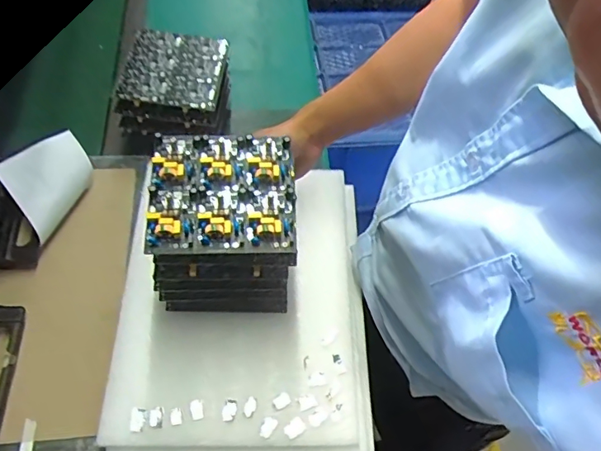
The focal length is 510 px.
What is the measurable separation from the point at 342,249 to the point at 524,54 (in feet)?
1.744

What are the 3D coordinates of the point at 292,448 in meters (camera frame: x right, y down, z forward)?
(-0.008, 0.231, 0.525)

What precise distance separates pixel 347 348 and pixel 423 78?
12.36 inches

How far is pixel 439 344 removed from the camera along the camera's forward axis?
379 millimetres

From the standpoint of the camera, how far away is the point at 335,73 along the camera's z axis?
1141mm

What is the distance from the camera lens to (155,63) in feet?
2.224

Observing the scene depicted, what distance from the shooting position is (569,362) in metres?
0.255

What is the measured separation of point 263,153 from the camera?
1.692ft

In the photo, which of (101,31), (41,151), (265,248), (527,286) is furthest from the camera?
(101,31)

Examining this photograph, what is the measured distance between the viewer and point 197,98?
660 mm

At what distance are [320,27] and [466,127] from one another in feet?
2.927

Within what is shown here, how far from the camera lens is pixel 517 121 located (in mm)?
285

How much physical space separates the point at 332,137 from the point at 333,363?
26.0cm

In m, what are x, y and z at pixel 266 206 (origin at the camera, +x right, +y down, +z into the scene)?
(-0.033, -0.018, 0.483)

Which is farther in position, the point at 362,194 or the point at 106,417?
the point at 362,194

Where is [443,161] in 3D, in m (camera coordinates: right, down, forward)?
(0.109, -0.049, 0.385)

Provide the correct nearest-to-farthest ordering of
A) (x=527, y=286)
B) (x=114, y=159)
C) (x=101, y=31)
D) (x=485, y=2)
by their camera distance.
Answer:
(x=527, y=286)
(x=485, y=2)
(x=114, y=159)
(x=101, y=31)

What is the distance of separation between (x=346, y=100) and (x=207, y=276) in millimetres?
245

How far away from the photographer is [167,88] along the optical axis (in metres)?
0.655

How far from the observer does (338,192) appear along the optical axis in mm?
734

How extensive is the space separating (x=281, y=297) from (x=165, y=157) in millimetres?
199

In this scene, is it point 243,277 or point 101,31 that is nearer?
point 243,277

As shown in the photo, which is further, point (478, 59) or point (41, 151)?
point (41, 151)
